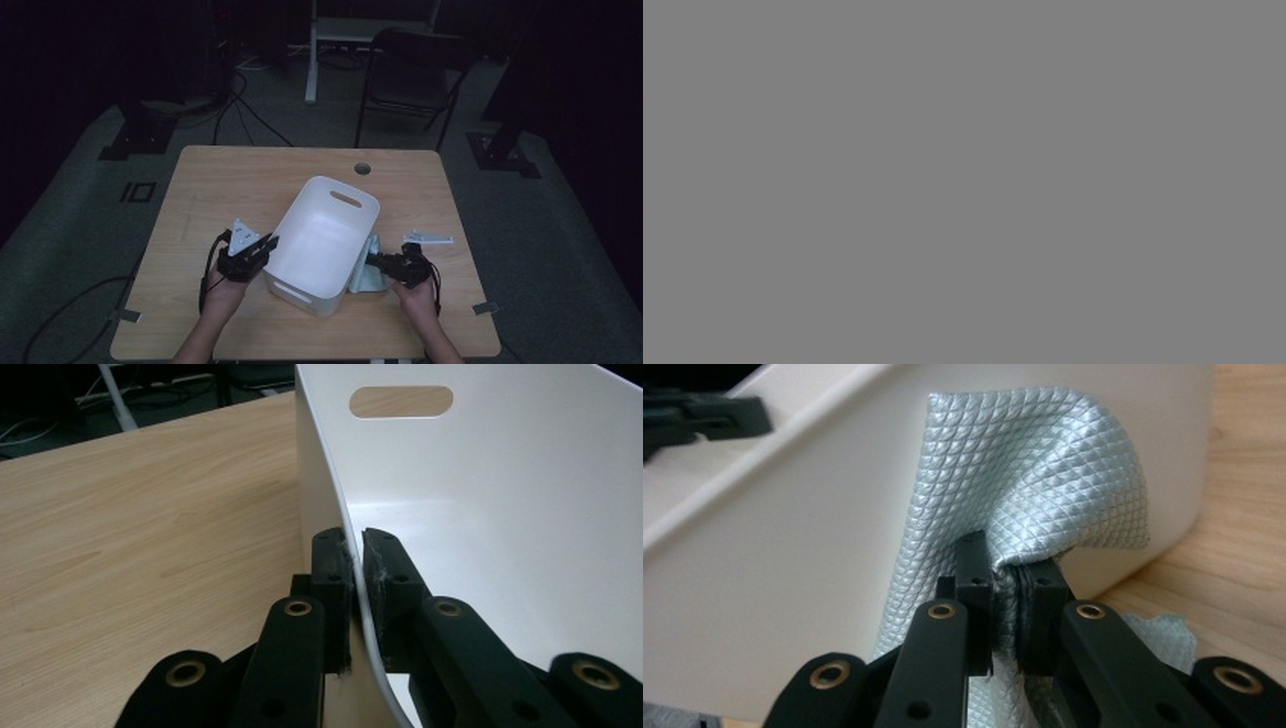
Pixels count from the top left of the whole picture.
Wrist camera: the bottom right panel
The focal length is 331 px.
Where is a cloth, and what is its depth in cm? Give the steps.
Position in the image: (1022, 470)
Endpoints: (939, 393), (1008, 561)
Size in pixels = √((1008 - 939)² + (561 - 393)²) = 182 px
Real size ≈ 4.5 cm
Depth = focal length × real size / size in pixels = 331 × 4.5 / 182 = 8.2 cm
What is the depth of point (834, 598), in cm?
11.4
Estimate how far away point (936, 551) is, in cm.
9.4
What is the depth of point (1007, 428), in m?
0.081
